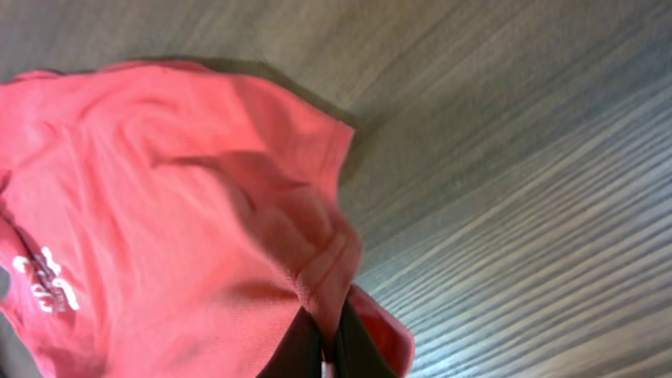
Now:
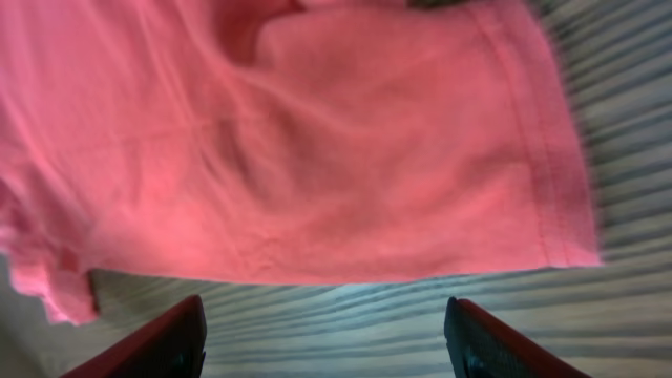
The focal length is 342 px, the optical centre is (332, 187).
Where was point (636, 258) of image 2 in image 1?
[511, 350]
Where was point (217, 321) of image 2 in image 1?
out of view
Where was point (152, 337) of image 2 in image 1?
on the gripper
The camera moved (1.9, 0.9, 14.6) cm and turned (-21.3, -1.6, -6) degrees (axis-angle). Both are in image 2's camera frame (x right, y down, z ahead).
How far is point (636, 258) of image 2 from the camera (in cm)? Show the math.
In image 1: (511, 350)
Lens distortion: small
Corrected for the turn = (511, 350) rotated by (21.3, 1.6, 6) degrees = (494, 229)
Disparity in x = 494 - 636 = -142 px
Pixels from centre = 494 - 332 = 162 px
Depth = (focal length * move right - pixels from centre * move ahead) / disparity = (342 * 1.9 - 162 * 14.6) / (-142) = (649.8 - 2365.2) / (-142) = -1715.4 / (-142) = 12.1 cm
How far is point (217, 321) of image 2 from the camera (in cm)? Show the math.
In image 1: out of view, so can't triangulate
Depth by eye: about 28.6 cm
